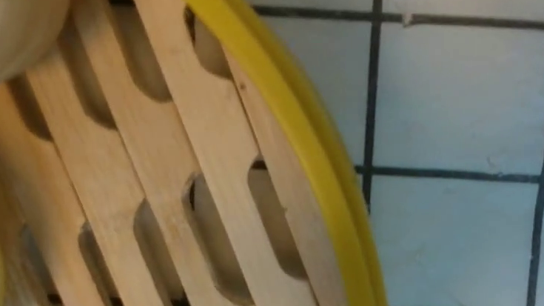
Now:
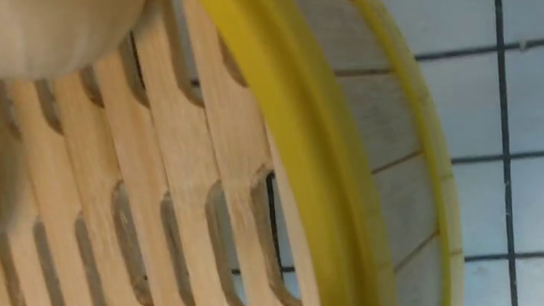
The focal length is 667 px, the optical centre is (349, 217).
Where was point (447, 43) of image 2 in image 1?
out of view
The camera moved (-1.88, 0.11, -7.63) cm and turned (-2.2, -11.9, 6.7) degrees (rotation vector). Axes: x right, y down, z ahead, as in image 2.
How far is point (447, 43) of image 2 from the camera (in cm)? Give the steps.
In image 1: out of view, so can't triangulate
Depth ~ 24.3 cm
